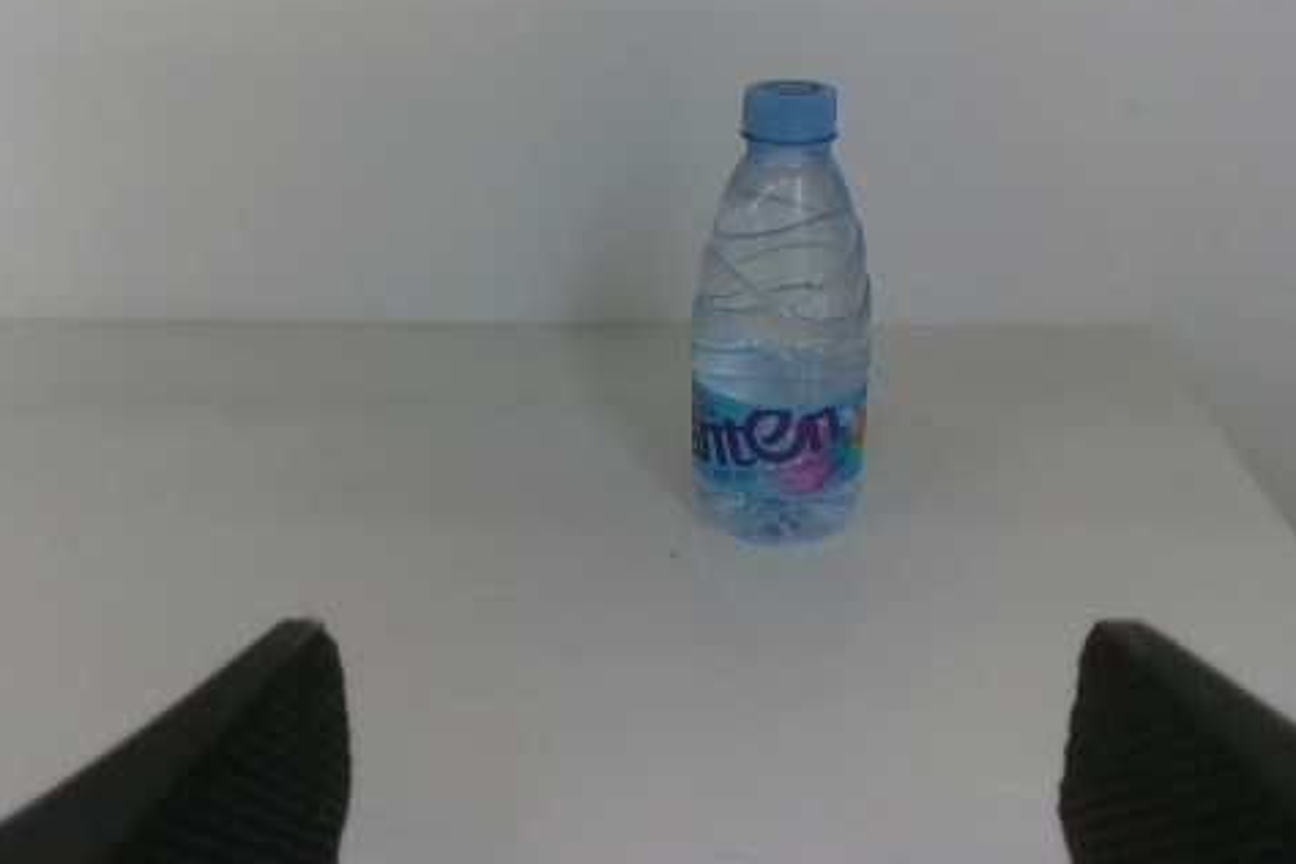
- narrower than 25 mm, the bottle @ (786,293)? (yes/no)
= No
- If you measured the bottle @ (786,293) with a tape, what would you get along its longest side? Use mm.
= 166
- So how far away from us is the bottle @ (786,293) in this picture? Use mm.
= 423
